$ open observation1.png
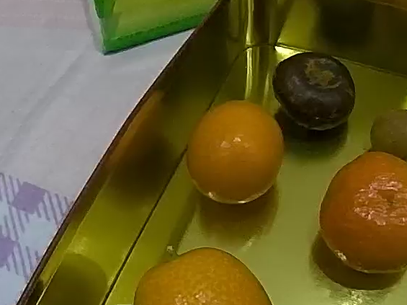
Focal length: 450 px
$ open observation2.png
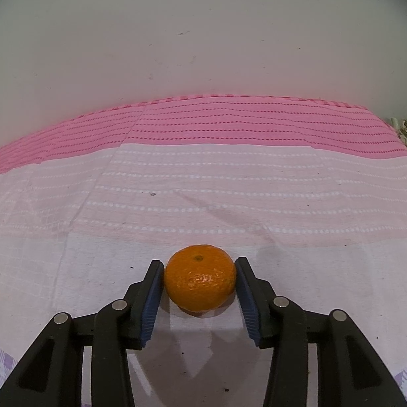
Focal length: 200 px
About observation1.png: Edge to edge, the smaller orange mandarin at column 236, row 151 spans 0.034m.
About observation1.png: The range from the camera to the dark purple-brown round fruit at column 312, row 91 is 0.179m.
